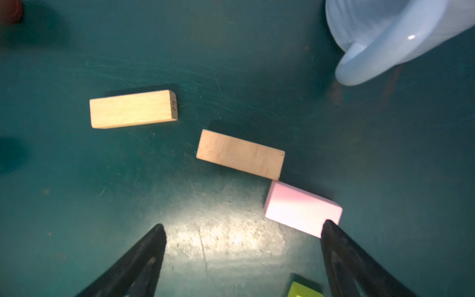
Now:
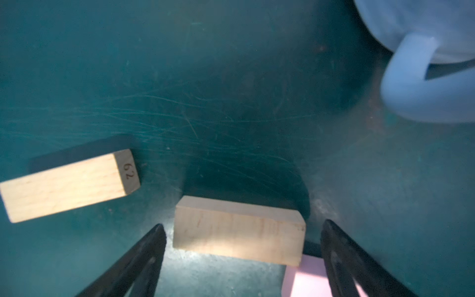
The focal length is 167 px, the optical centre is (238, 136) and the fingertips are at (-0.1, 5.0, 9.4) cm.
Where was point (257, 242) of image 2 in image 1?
[252, 160]
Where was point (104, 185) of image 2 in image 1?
[159, 109]
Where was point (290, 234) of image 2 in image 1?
[274, 157]
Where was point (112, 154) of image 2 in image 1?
[168, 90]
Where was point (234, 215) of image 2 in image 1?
[240, 140]
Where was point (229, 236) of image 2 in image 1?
[234, 153]
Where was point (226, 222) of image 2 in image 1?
[234, 143]
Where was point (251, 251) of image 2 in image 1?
[247, 166]
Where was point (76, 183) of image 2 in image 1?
[141, 106]
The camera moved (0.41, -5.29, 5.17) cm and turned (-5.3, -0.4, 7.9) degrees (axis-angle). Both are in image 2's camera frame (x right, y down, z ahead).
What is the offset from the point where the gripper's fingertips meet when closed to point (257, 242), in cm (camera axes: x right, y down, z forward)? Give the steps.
Match in image 1: (252, 160)
Lens distortion: small
With the camera's turn undone = (252, 160) rotated by (5.3, 0.4, -7.9) degrees = (255, 142)
Disparity in y = 142 - 242 = -100 px
Pixels from centre = 142 - 136 = 6 px
Depth = (focal length × move down - pixels from centre × move ahead) / disparity = (167 × (-5.29) - 6 × 5.17) / (-100) = (-883.43 - 31.02) / (-100) = -914.45 / (-100) = 9.1 cm
Right of the camera ≈ 1.0 cm
Down from the camera ≈ 5.4 cm
Offset = (right, down, depth) - fingertips = (1.0, 5.4, 9.1) - (-0.1, 5.0, 9.4) = (1.1, 0.4, -0.3) cm
Between the fingers? yes
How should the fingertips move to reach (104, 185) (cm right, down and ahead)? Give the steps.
Match in image 1: (159, 109)
Lens distortion: small
With the camera's turn undone = (159, 109) rotated by (5.3, 0.4, -7.9) degrees = (155, 104)
Disparity in y = 104 - 185 = -81 px
Pixels from centre = 104 - 136 = -32 px
Depth = (focal length × move down - pixels from centre × move ahead) / disparity = (167 × (-5.29) - (-32) × 5.17) / (-81) = (-883.43 - (-165.44)) / (-81) = -717.99 / (-81) = 8.9 cm
Right of the camera ≈ -7.2 cm
Down from the camera ≈ 2.4 cm
Offset = (right, down, depth) - fingertips = (-7.2, 2.4, 8.9) - (-0.1, 5.0, 9.4) = (-7.1, -2.6, -0.5) cm
Between the fingers? no
